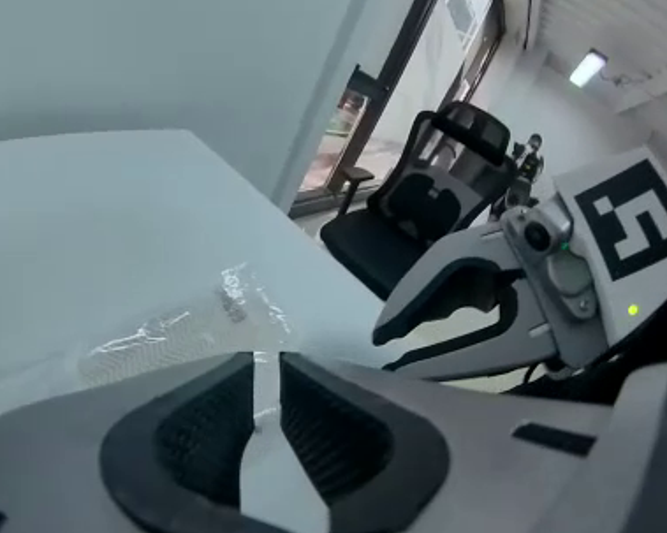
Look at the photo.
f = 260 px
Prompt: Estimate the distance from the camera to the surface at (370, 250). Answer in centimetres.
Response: 110.2 cm

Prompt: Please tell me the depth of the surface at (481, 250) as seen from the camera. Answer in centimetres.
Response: 17.4 cm

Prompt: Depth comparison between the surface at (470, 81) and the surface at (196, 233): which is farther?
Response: the surface at (470, 81)

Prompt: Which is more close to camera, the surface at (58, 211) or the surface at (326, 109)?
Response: the surface at (58, 211)

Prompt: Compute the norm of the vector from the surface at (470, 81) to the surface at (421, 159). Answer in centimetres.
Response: 314.1 cm

